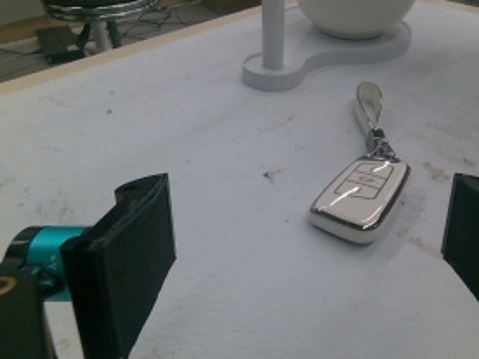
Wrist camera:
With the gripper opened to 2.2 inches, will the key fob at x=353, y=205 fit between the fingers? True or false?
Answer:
true
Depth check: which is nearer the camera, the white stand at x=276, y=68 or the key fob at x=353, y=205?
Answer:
The key fob sits closer.
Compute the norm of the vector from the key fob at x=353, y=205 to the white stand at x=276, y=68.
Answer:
Looks like 19.3 centimeters.
